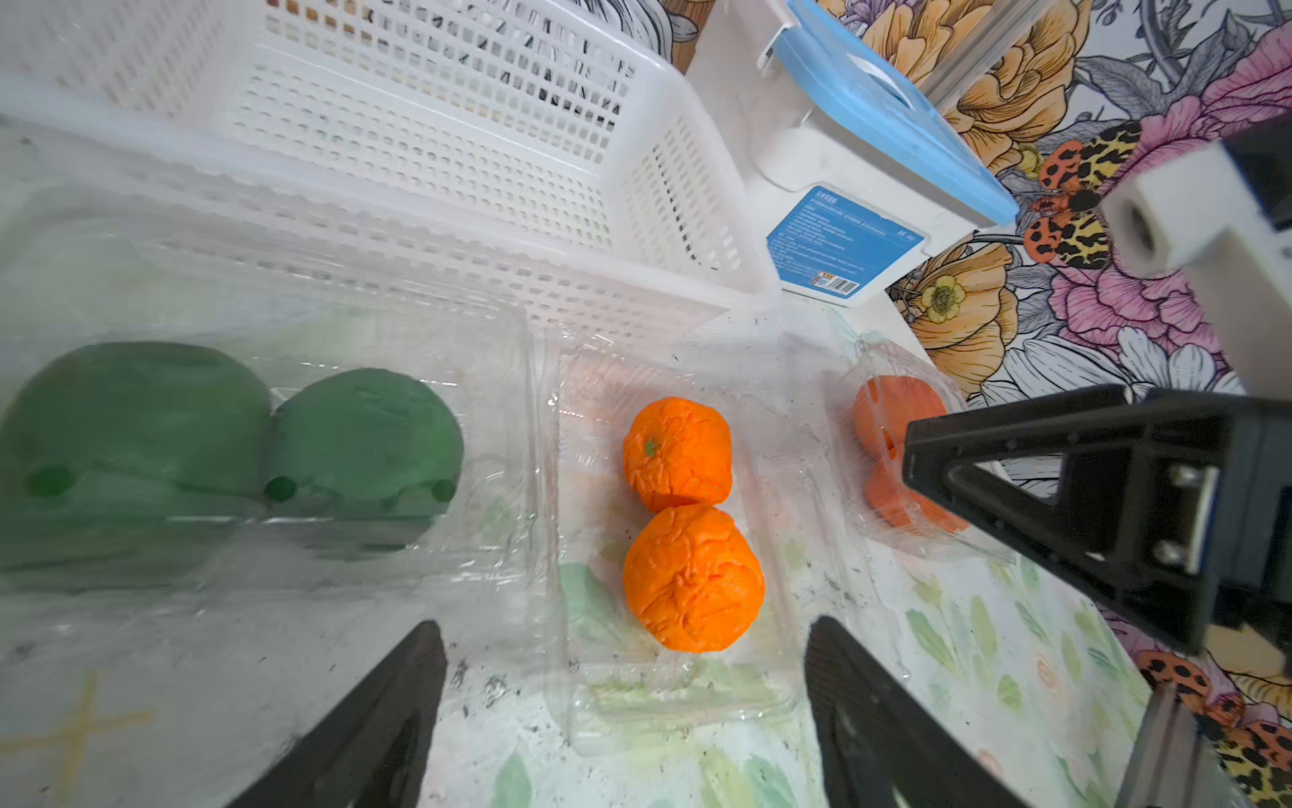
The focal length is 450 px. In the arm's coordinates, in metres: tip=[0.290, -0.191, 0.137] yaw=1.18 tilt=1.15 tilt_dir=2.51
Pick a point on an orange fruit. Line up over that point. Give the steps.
Orange fruit: at (693, 570)
Going straight down, the gripper lands at: (482, 691)
Gap right in the image ≈ 0.076 m
Gap up in the image ≈ 0.044 m
Image right, in the arm's axes = (cos(yaw), sin(yaw)) = (cos(1.18), sin(1.18)) = (0.381, 0.925)
Image up, in the arm's axes = (-sin(yaw), cos(yaw)) = (-0.925, 0.381)
Move = gap right * image right + gap up * image up = 0.076 * (0.381, 0.925) + 0.044 * (-0.925, 0.381) = (-0.012, 0.087) m
New position = tip + move = (0.290, -0.191) + (-0.012, 0.087) = (0.278, -0.104) m
Distance to move = sqrt((-0.012)^2 + 0.087^2) = 0.088 m
Lined up already (within 0.02 m)? 0.088 >= 0.02, so no
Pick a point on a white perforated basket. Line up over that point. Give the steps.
White perforated basket: at (535, 141)
Going straight down, the gripper lands at: (482, 691)
Gap right in the image ≈ -0.027 m (measured in the arm's xy plane; from this camera angle, the point appears right of the landing spot)
Gap up in the image ≈ 0.378 m
Image right, in the arm's axes = (cos(yaw), sin(yaw)) = (cos(1.18), sin(1.18)) = (0.381, 0.925)
Image up, in the arm's axes = (-sin(yaw), cos(yaw)) = (-0.925, 0.381)
Move = gap right * image right + gap up * image up = -0.027 * (0.381, 0.925) + 0.378 * (-0.925, 0.381) = (-0.360, 0.119) m
New position = tip + move = (0.290, -0.191) + (-0.360, 0.119) = (-0.070, -0.072) m
Distance to move = sqrt((-0.360)^2 + 0.119^2) = 0.379 m
Lined up already (within 0.02 m)? 0.379 >= 0.02, so no
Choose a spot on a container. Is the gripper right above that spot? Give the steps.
Container: at (868, 186)
Going straight down, the gripper lands at: (482, 691)
Gap right in the image ≈ 0.236 m
Gap up in the image ≈ 0.349 m
Image right, in the arm's axes = (cos(yaw), sin(yaw)) = (cos(1.18), sin(1.18)) = (0.381, 0.925)
Image up, in the arm's axes = (-sin(yaw), cos(yaw)) = (-0.925, 0.381)
Move = gap right * image right + gap up * image up = 0.236 * (0.381, 0.925) + 0.349 * (-0.925, 0.381) = (-0.233, 0.351) m
New position = tip + move = (0.290, -0.191) + (-0.233, 0.351) = (0.057, 0.160) m
Distance to move = sqrt((-0.233)^2 + 0.351^2) = 0.421 m
Lined up (within 0.02 m)? 0.421 >= 0.02, so no
